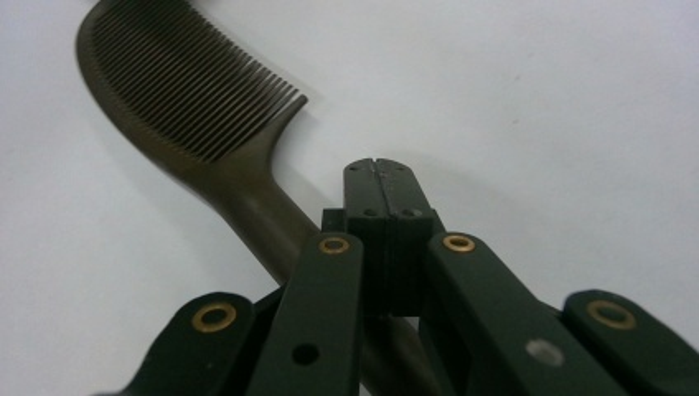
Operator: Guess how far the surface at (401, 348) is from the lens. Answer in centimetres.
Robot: around 9cm
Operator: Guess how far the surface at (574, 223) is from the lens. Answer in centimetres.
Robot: around 10cm
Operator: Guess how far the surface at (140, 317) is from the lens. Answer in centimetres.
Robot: around 11cm
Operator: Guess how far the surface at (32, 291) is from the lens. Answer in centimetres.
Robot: around 12cm
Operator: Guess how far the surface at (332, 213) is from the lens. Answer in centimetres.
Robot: around 9cm
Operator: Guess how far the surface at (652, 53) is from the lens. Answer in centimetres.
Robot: around 11cm
